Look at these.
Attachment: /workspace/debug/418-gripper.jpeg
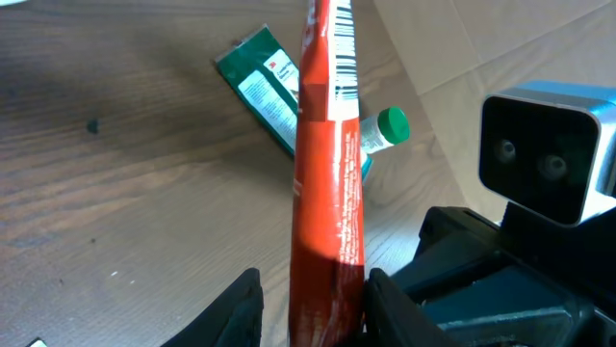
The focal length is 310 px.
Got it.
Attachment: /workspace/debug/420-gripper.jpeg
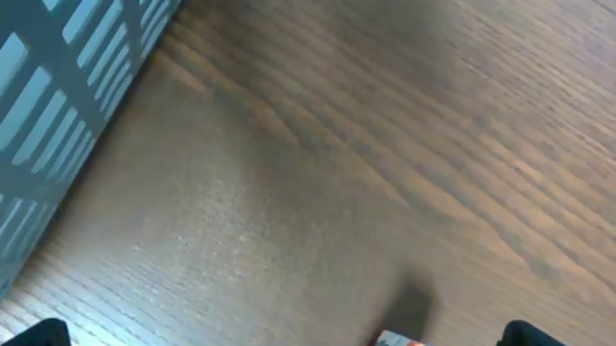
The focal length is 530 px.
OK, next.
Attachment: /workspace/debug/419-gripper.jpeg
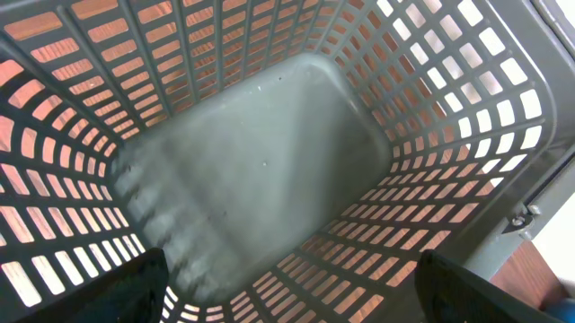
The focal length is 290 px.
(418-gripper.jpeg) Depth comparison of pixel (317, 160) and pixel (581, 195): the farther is pixel (581, 195).
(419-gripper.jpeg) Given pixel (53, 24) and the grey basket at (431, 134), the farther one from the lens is the grey basket at (431, 134).
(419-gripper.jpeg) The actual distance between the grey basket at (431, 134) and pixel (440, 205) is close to one hundred twenty millimetres.
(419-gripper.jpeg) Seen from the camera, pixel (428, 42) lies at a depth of two hundred eighty-two millimetres.
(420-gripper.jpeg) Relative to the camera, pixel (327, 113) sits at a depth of three hundred twenty-seven millimetres.
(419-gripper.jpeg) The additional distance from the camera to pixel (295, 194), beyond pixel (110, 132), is eighty-one millimetres.
